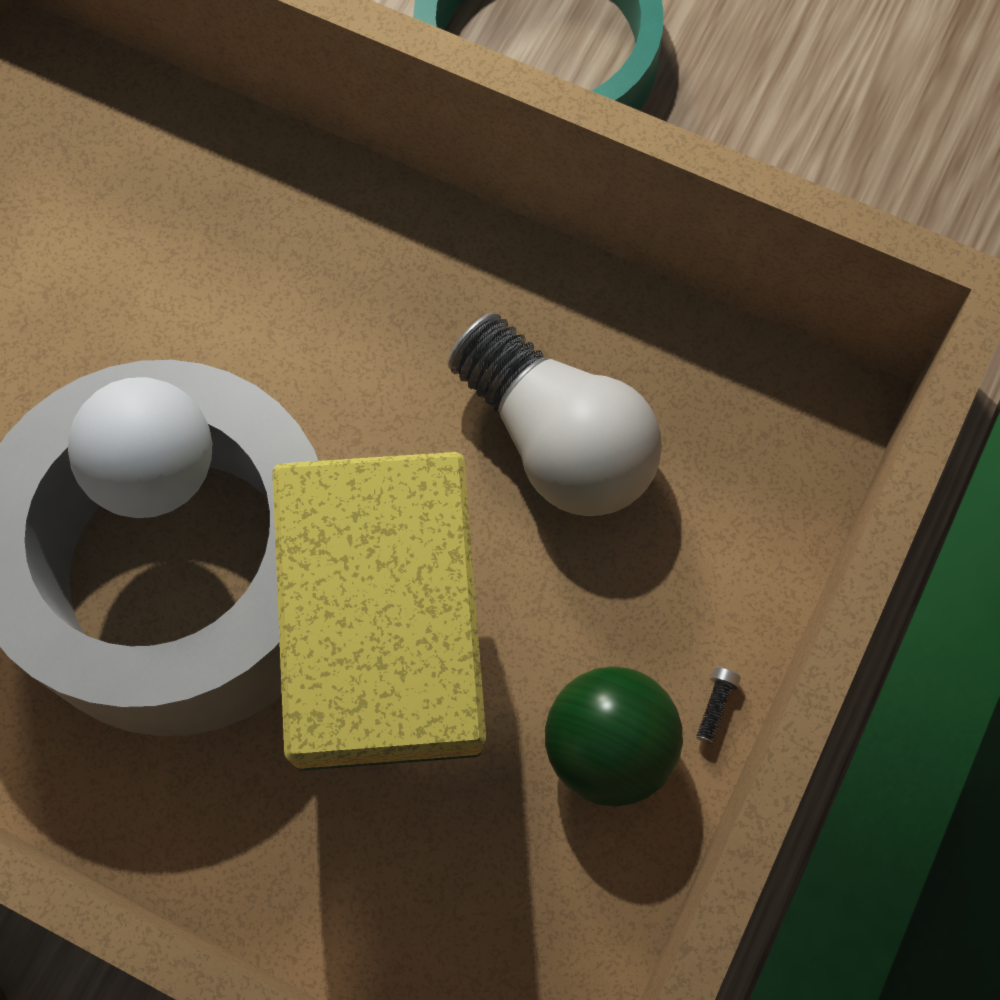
**Question:** Say the depth of the ball located at (140, 447).
**Answer:** Approximately 43.7cm

**Question:** How far is the bulb located at (562, 420) from me, looking through this camera?
**Answer:** Approximately 47.6cm

**Question:** How far back from the lens is the spot at pixel (217, 142)?
**Answer:** Approximately 56.3cm

**Question:** For the log: distance between the bulb located at (562, 420) and the ball located at (140, 447)?
**Answer:** Approximately 13.1cm

**Question:** If I'm looking through this camera, how far away is the sponge located at (377, 612)?
**Answer:** Approximately 42.3cm

**Question:** Please determine how far apart the sponge located at (377, 612) and the spot at pixel (490, 646) are.
**Answer:** Approximately 8.3cm

